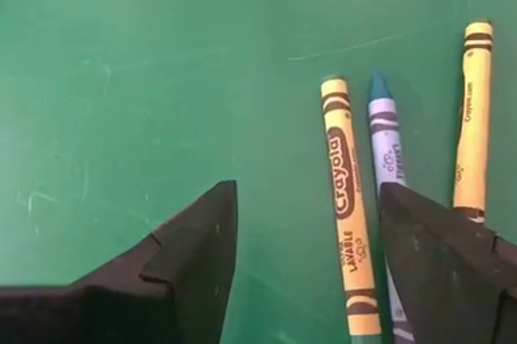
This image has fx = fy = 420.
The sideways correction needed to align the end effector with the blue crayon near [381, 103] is 2.5 centimeters right.
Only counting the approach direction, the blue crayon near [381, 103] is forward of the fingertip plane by 3.3 centimeters.
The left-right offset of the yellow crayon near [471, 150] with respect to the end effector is 5.0 centimeters right.
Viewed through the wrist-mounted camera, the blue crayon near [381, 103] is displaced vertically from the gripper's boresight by 1.6 centimeters up.
